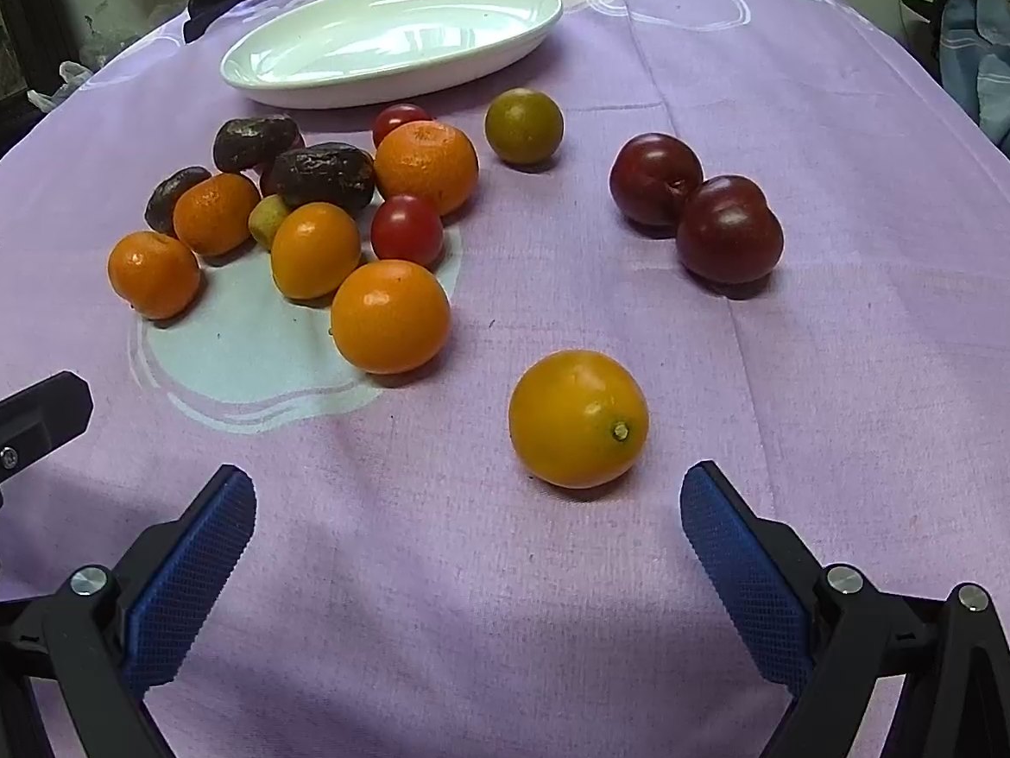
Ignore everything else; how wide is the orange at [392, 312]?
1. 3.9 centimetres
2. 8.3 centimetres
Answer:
1
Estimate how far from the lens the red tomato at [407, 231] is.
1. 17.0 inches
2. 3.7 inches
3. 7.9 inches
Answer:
3
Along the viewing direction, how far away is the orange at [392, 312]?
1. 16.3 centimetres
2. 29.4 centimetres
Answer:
1
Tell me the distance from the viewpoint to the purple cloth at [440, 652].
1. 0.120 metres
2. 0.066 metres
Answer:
1
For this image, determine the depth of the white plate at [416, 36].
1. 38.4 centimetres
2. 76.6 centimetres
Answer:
1
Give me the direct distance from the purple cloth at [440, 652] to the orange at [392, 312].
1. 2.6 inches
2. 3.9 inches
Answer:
2
